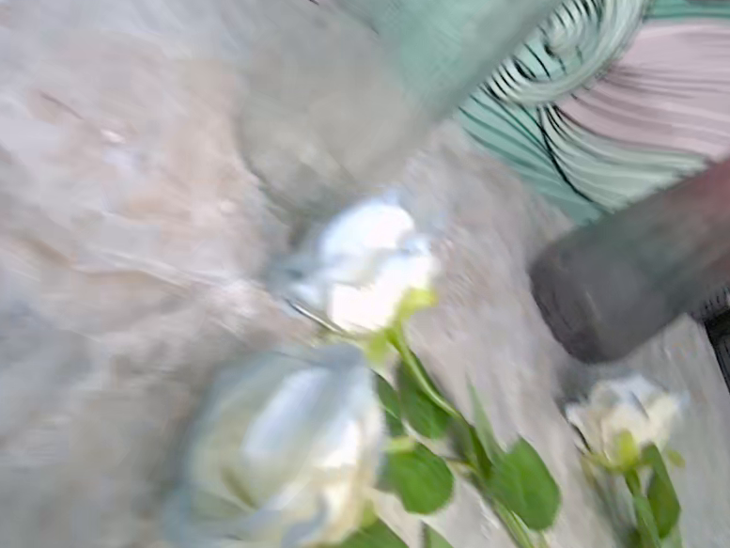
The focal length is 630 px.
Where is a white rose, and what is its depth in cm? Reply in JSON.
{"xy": [291, 433], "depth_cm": 19.4}
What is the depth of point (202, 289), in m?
0.265
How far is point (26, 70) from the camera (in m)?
0.252
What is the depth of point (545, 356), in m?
0.457
